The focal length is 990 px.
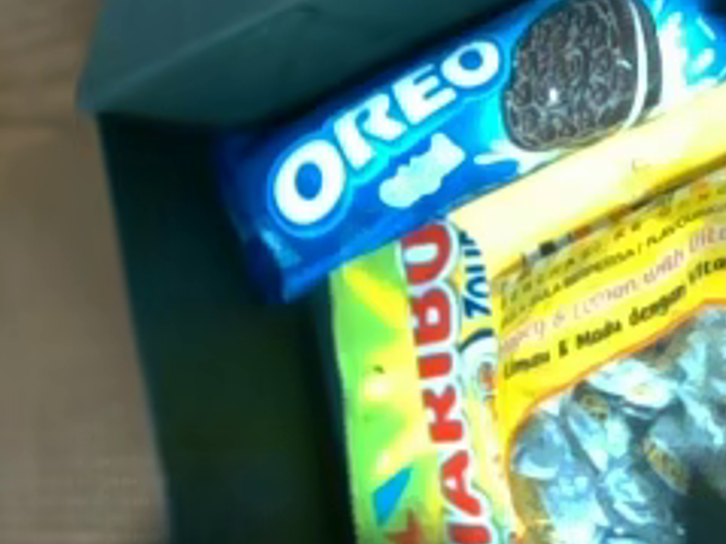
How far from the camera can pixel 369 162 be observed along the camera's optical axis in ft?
0.88

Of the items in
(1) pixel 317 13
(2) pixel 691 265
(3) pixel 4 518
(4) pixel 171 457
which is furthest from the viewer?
(3) pixel 4 518

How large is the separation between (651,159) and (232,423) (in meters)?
0.14

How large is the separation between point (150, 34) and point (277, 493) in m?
0.14

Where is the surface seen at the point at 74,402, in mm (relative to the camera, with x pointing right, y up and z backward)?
(-113, -50, -410)

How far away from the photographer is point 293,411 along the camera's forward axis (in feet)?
1.02

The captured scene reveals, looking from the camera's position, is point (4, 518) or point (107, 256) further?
point (4, 518)

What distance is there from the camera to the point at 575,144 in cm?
23.2

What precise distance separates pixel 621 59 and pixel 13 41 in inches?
11.68

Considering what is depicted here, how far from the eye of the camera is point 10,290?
430 mm

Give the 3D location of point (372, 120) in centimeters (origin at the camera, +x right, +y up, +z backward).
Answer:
(0.3, 4.1, -26.4)

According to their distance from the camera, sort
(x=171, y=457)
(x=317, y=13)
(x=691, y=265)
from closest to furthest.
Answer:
(x=691, y=265)
(x=317, y=13)
(x=171, y=457)

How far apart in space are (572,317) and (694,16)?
2.88 inches

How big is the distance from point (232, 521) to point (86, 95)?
12.5 cm

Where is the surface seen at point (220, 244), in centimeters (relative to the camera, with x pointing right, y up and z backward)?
(-4.2, 0.9, -30.3)

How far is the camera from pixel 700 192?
0.21 meters

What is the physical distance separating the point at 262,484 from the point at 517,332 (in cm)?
10.0

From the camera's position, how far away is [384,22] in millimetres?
248

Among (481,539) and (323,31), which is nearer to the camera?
(323,31)

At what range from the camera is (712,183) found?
211mm

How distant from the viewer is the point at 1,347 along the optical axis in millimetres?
435

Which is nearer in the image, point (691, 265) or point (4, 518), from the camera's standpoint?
point (691, 265)

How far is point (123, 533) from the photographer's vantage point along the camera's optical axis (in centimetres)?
39.6
